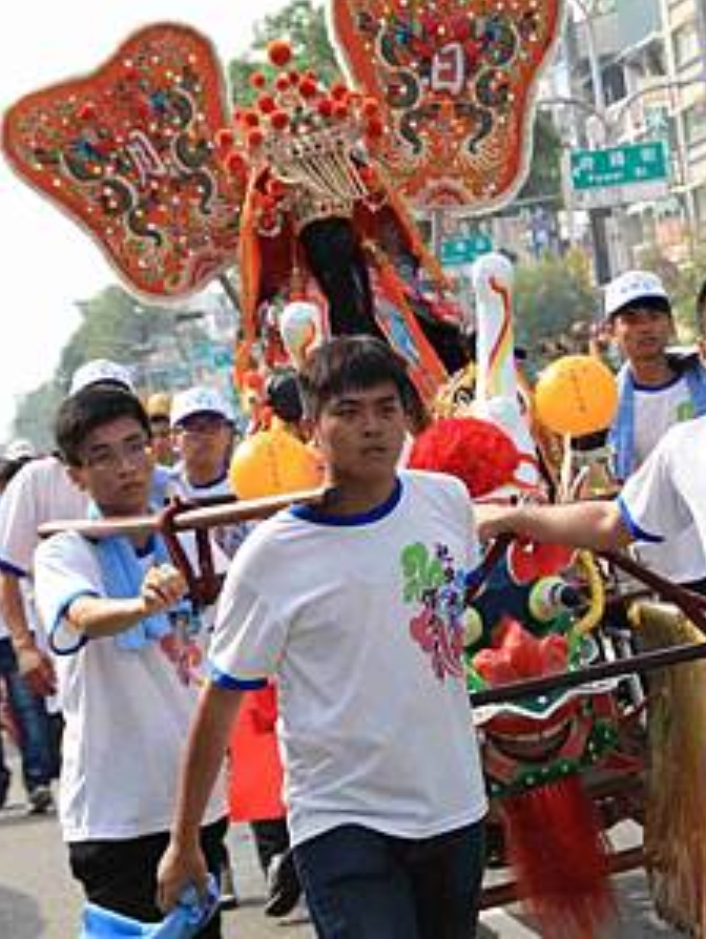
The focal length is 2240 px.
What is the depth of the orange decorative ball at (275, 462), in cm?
683.6
